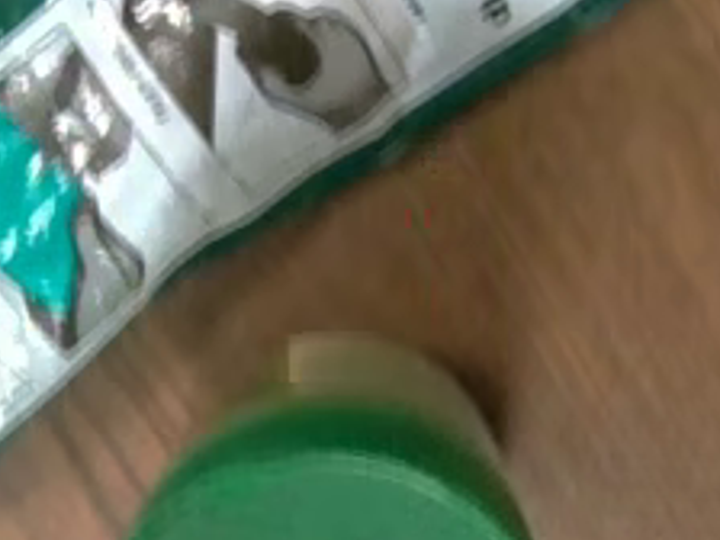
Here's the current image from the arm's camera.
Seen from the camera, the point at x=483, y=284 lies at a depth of 21.9 centimeters.
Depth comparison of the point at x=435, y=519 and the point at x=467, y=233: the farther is the point at x=467, y=233.
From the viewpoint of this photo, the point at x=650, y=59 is 21.2 centimeters away.
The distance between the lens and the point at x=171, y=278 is 20.7 centimeters.
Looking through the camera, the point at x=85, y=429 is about 22.4 centimeters away.
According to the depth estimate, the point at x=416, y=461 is 13.8 centimeters from the camera.
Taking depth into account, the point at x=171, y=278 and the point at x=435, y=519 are 9.0 centimeters apart.
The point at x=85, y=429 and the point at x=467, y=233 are 9.1 centimeters apart.
